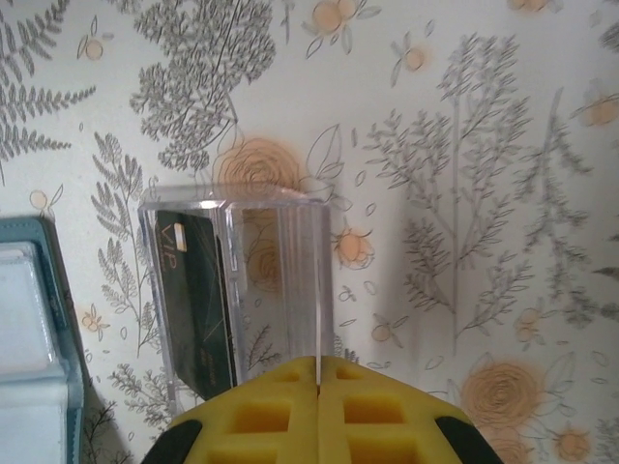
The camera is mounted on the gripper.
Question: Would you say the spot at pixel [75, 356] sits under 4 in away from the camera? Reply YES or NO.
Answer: NO

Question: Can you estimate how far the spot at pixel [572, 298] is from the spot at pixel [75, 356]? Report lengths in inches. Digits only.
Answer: 10

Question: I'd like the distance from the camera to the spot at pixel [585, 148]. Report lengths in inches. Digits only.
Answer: 7

